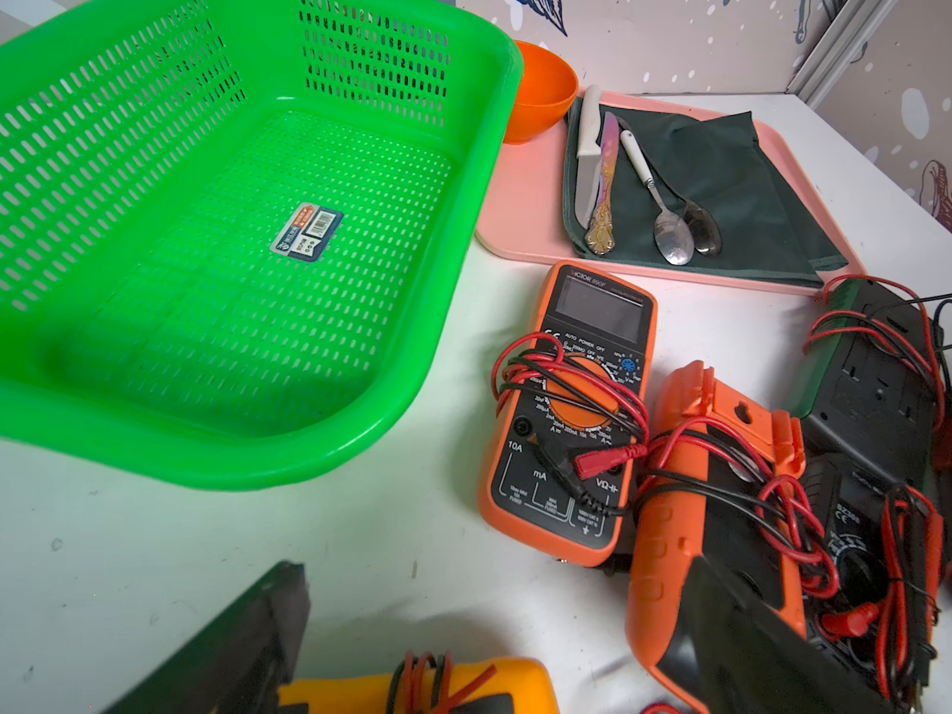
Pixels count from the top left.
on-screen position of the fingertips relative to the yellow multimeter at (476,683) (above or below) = above
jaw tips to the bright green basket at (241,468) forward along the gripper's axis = 38 mm
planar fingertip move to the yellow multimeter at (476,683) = left: 8 mm, down: 89 mm
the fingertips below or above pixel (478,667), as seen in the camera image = above
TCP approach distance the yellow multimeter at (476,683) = 21 mm
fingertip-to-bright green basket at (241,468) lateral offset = left: 83 mm
